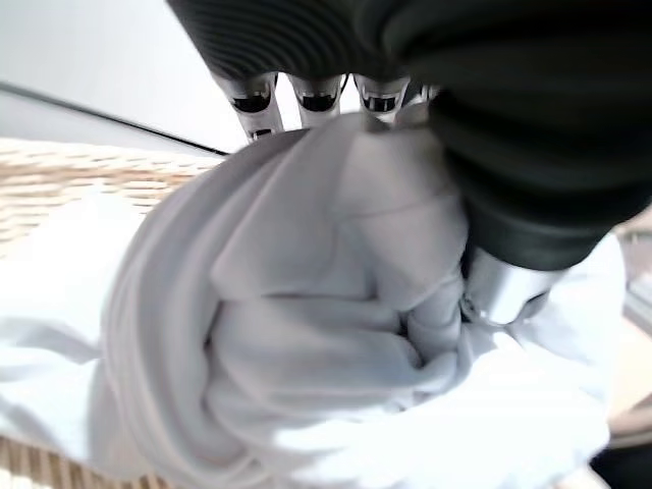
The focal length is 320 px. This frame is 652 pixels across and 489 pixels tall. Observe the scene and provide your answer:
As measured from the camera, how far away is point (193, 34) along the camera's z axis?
7.2cm

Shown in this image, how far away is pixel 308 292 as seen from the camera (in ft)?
0.26

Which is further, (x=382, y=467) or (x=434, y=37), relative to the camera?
(x=382, y=467)

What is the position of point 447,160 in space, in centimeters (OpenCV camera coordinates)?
(2.4, -2.2, 6.7)

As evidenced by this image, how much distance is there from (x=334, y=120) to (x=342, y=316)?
0.05 metres

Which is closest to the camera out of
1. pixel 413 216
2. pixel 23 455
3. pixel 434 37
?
pixel 434 37

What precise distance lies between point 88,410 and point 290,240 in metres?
0.15

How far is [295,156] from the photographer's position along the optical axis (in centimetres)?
7.7

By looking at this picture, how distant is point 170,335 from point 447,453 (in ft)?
0.28

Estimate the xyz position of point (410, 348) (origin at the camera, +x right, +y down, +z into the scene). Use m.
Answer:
(0.021, 0.024, 0.089)

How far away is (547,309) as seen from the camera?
0.329 feet

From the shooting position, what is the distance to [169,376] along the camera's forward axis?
85mm

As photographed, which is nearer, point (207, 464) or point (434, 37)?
point (434, 37)

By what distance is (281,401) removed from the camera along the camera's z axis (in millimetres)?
79

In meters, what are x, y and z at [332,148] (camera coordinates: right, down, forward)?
(0.000, -0.028, 0.076)

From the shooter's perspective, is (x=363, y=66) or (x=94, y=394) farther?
(x=94, y=394)

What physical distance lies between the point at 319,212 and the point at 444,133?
0.03 m

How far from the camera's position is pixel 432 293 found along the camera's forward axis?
0.08 m

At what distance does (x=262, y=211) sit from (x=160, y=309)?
0.04 meters

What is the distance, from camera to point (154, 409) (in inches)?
3.39

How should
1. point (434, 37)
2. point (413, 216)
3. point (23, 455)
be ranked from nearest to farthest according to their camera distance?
point (434, 37), point (413, 216), point (23, 455)

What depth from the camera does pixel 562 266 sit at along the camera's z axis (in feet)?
0.23

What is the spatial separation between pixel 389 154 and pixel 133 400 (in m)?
0.10
